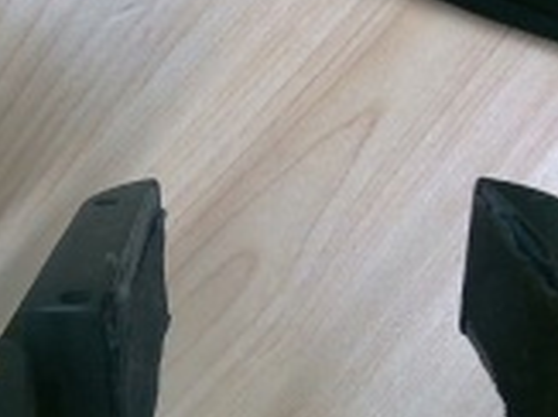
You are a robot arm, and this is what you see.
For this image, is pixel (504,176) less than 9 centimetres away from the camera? no
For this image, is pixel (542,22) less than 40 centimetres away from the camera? yes
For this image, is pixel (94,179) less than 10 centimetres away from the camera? no
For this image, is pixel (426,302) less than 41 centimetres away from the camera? yes
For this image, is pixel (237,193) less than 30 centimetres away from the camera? yes
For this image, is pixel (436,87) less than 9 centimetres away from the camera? no
